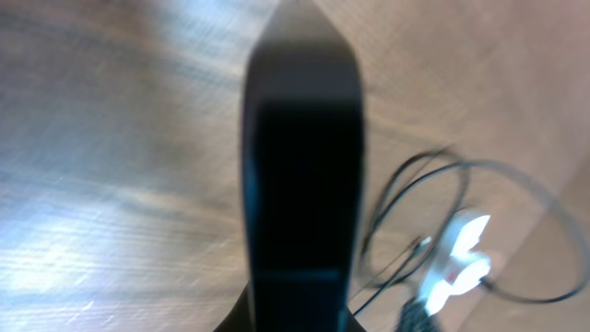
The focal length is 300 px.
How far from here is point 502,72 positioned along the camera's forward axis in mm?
319

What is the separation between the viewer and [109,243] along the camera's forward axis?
170 millimetres

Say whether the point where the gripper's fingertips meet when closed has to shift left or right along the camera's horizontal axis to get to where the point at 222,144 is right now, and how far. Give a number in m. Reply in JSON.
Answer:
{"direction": "left", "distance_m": 0.043}

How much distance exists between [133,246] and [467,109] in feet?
1.08

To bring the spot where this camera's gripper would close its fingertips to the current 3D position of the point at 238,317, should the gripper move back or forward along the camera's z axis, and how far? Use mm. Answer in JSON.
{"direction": "back", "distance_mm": 37}

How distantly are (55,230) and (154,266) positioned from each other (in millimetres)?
61

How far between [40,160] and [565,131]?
70.5cm

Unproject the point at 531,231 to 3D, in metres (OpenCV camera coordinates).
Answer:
(0.583, 0.160, 0.734)

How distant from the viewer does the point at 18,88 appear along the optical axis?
121mm

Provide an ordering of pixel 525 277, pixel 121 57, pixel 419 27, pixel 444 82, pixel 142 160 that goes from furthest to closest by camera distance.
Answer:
pixel 525 277 → pixel 444 82 → pixel 419 27 → pixel 142 160 → pixel 121 57

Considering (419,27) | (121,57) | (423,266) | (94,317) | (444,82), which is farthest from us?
(423,266)

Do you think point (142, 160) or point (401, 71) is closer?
point (142, 160)

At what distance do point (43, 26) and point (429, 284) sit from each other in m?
0.53

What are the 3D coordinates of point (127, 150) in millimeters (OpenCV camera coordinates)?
(-87, -8, 154)

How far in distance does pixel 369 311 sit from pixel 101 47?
1.379 ft

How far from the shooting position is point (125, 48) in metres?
0.13

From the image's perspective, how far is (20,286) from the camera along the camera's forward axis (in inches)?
6.10

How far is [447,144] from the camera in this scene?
32.3cm

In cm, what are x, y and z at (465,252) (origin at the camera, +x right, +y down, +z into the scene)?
(24.4, 12.4, 43.0)

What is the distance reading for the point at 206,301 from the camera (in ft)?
0.76

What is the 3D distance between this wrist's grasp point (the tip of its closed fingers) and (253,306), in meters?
0.03

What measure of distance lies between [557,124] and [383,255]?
1.272ft

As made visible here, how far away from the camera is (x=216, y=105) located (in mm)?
168

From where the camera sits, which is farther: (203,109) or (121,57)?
(203,109)

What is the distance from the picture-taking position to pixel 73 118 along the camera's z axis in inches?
5.31

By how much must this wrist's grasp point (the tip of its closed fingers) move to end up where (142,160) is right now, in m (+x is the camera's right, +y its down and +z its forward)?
(-0.081, -0.037, 0.064)

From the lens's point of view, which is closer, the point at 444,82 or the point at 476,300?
the point at 444,82
